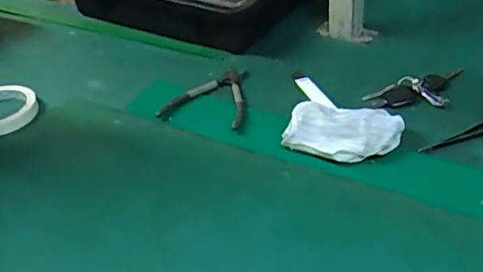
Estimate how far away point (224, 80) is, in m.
0.704
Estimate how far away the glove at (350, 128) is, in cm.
61.2
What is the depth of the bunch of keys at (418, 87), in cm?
69.0
